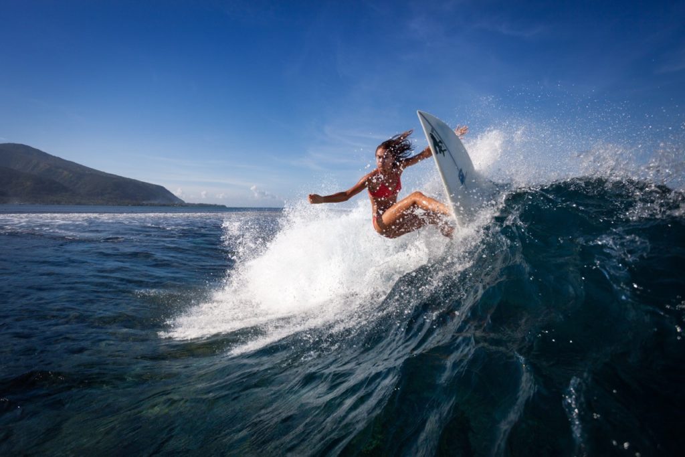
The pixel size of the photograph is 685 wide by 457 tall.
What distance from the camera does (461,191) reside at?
517 centimetres

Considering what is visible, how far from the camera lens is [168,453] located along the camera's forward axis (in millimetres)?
2355

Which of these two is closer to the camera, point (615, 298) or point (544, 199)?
point (615, 298)

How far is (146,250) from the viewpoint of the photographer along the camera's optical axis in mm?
12008

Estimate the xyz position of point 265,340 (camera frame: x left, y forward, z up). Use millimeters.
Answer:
(1043, 4258, -1518)

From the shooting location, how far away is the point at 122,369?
3.67m

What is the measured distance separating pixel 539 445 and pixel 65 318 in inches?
251

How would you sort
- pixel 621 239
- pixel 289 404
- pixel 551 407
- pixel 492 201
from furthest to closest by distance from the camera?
pixel 492 201, pixel 621 239, pixel 289 404, pixel 551 407

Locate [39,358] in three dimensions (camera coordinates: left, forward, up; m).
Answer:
(3.61, 3.75, -1.55)

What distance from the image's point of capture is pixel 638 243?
3.23 meters

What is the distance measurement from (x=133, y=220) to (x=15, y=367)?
2855 centimetres

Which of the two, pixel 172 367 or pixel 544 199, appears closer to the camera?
pixel 172 367

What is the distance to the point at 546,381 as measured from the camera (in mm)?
2098

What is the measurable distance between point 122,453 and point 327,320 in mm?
2573

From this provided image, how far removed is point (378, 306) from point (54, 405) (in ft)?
11.9

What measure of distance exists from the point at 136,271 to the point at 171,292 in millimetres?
2303

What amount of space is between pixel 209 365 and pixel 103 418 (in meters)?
1.09

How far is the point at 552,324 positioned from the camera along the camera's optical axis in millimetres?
2701

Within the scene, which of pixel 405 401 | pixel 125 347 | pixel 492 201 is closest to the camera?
pixel 405 401

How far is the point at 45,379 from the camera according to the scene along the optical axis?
336cm

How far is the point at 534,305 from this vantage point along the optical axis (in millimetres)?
3076

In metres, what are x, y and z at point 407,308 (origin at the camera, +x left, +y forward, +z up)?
(-0.85, 4.14, -1.05)
